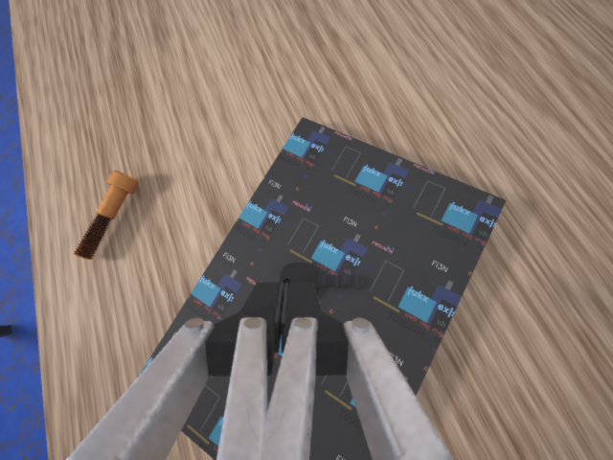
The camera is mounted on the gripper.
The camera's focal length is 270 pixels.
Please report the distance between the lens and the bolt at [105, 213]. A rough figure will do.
Depth: 20 centimetres.
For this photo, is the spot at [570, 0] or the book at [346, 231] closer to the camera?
The book at [346, 231] is in front.
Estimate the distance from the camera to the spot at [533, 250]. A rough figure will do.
Looks like 16 centimetres.
